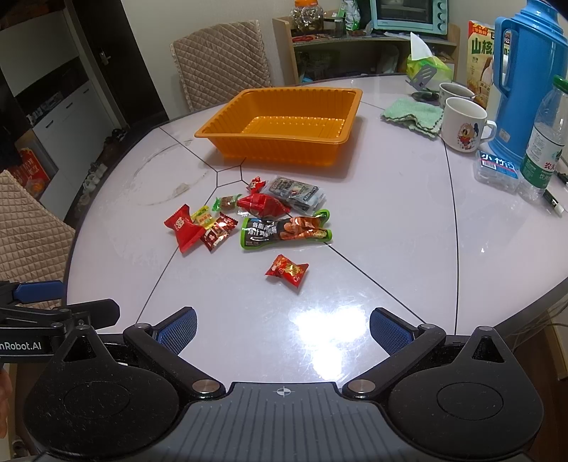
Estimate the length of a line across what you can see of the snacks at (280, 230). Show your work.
Physical size ≈ 10.7 cm
Endpoints: (240, 234), (322, 226)
Apparent size = √((322 - 240)² + (234 - 226)²) = 82 px
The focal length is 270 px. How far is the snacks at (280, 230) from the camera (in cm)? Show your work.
Depth = focal length · physical size / apparent size = 270 · 10.7 / 82 = 35.2 cm
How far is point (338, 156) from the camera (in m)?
0.437
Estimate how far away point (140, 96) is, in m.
2.426
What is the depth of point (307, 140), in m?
0.365
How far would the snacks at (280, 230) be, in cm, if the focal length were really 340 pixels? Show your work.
Depth = focal length · physical size / apparent size = 340 · 10.7 / 82 = 44.4 cm
